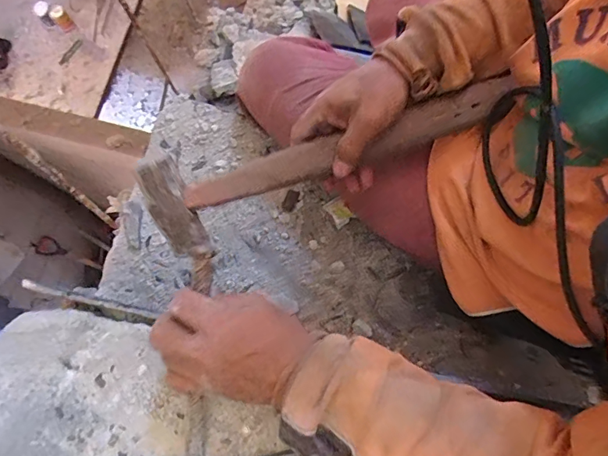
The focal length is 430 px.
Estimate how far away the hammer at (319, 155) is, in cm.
40.2
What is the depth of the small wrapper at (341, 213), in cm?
58.0
